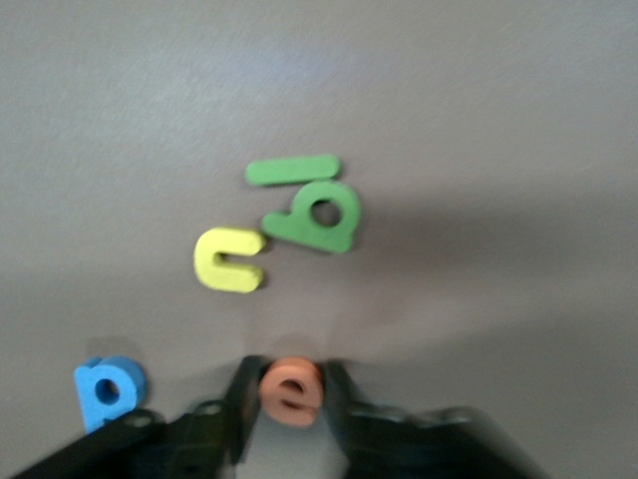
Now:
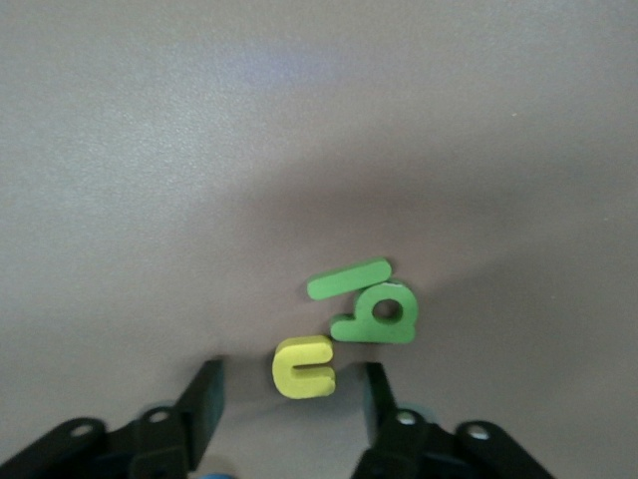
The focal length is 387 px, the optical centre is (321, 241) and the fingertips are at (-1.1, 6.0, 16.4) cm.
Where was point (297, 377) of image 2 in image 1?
[219, 266]
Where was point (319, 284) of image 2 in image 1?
[259, 168]
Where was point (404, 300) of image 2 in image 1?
[346, 204]
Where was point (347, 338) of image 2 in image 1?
[279, 234]
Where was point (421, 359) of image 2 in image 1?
[356, 279]
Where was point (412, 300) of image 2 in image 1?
[355, 205]
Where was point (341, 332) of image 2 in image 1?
[273, 226]
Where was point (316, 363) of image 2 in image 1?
[240, 255]
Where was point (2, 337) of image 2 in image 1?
out of view
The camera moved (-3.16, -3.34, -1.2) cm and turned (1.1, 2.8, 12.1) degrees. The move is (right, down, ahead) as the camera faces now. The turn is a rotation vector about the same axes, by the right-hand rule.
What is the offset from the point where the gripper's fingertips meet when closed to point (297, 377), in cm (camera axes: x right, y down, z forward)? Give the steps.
In image 1: (219, 266)
Lens distortion: small
Corrected for the turn = (219, 266) rotated by (-1.1, -2.8, -12.1) degrees = (207, 297)
Shift in x = 207 − 297 = -90 px
Pixels from centre = 207 − 321 = -114 px
Depth = (focal length × move right − pixels from centre × move ahead) ÷ shift = (387 × (-3.16) − (-114) × (-1.2)) ÷ (-90) = (-1222.92 − 136.8) ÷ (-90) = -1359.72 ÷ (-90) = 15.1 cm
Right of the camera = (x − centre x) × depth ÷ focal length = (297 − 321) × 15.1 ÷ 387 = -0.9 cm
Down from the camera = (y − centre y) × depth ÷ focal length = (377 − 241) × 15.1 ÷ 387 = 5.3 cm
From the fingertips = (right, down, depth) − fingertips = (-0.9, 5.3, 15.1) − (-1.1, 6.0, 16.4) = (0.2, -0.7, -1.3) cm
Between the fingers? yes
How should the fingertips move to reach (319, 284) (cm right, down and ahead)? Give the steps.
In image 1: (259, 168)
Lens distortion: small
Corrected for the turn = (259, 168) rotated by (-1.1, -2.8, -12.1) degrees = (226, 192)
Shift in x = 226 − 319 = -93 px
Pixels from centre = 226 − 321 = -95 px
Depth = (focal length × move right − pixels from centre × move ahead) ÷ shift = (387 × (-3.16) − (-95) × (-1.2)) ÷ (-93) = (-1222.92 − 114) ÷ (-93) = -1336.92 ÷ (-93) = 14.4 cm
Right of the camera = (x − centre x) × depth ÷ focal length = (319 − 321) × 14.4 ÷ 387 = -0.1 cm
Down from the camera = (y − centre y) × depth ÷ focal length = (284 − 241) × 14.4 ÷ 387 = 1.6 cm
From the fingertips = (right, down, depth) − fingertips = (-0.1, 1.6, 14.4) − (-1.1, 6.0, 16.4) = (1.0, -4.4, -2.0) cm
Between the fingers? no
